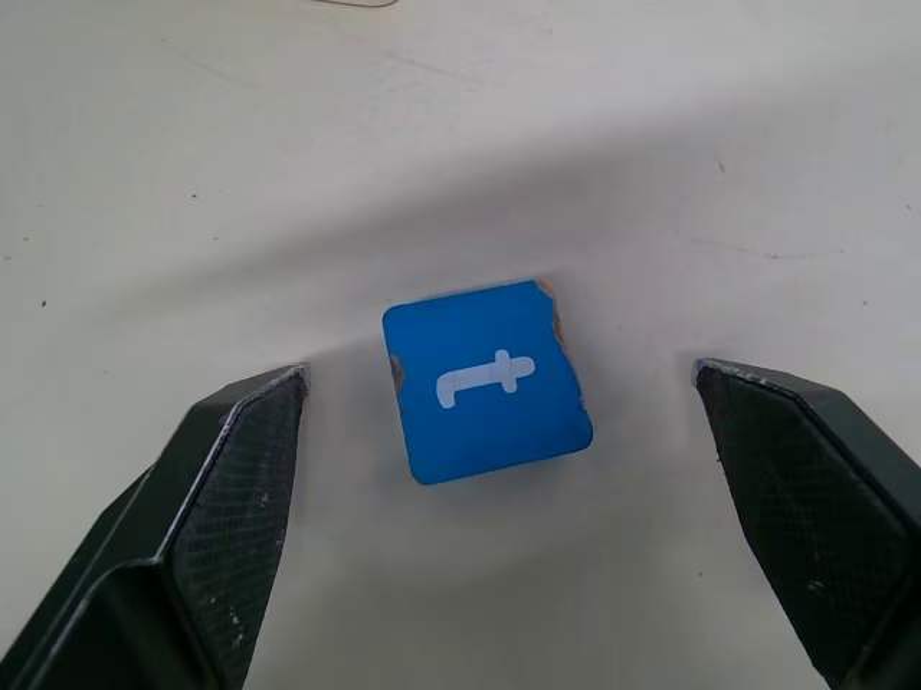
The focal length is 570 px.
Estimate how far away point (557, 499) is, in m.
0.095
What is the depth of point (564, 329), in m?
0.106
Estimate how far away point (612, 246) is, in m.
0.111
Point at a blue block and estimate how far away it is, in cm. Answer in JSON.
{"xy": [484, 377], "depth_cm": 9.3}
